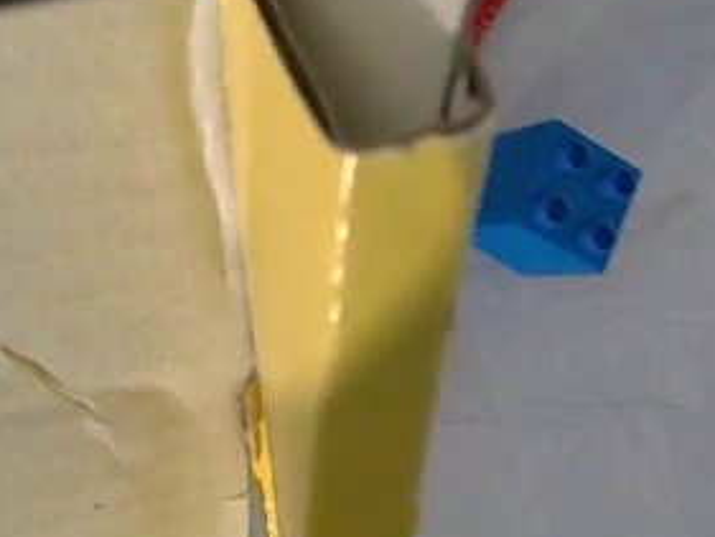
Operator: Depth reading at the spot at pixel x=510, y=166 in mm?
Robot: 280mm
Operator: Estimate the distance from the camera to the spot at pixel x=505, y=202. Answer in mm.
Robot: 274mm
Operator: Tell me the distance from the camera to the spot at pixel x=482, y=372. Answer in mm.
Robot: 302mm
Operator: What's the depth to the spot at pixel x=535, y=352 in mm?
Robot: 309mm
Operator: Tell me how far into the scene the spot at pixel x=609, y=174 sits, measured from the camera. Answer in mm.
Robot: 269mm
